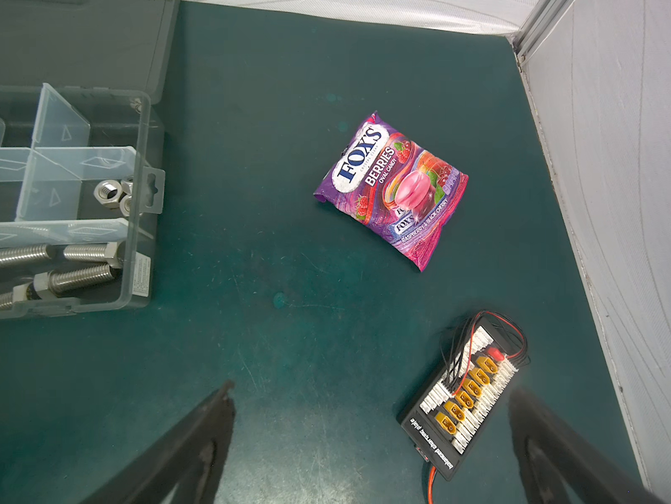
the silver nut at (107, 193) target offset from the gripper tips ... left by 26.5 centimetres / up by 0.0 centimetres / forward by 22.0 centimetres
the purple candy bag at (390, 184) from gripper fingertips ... 25.6 centimetres
